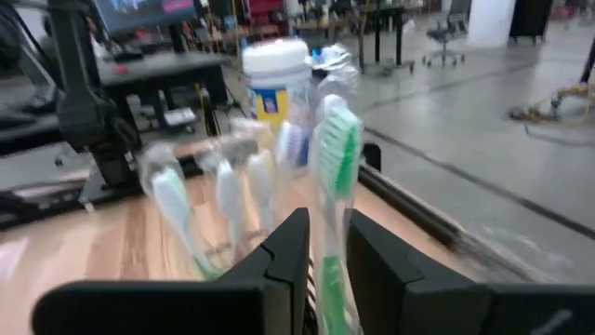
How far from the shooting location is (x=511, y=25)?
5071 millimetres

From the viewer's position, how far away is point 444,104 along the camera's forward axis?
3.324 metres

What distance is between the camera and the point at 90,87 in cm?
46.0

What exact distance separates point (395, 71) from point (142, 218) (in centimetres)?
501.2

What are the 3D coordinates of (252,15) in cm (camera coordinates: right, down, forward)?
(-80.7, -273.6, 536.8)

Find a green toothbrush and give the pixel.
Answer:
(337, 159)

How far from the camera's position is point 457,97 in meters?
3.488

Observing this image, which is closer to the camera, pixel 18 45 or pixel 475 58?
pixel 18 45

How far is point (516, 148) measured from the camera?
90.99 inches

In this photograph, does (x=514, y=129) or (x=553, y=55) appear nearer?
(x=514, y=129)

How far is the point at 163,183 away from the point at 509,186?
7.351 ft

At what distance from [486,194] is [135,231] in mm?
1991

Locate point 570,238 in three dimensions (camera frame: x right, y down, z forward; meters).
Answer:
(1.327, 0.338, 1.461)

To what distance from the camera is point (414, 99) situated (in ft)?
11.805

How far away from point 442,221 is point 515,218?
1.647 metres

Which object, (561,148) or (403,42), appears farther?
(403,42)

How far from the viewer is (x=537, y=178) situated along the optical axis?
6.362ft

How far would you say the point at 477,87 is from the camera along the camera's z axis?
367.1cm
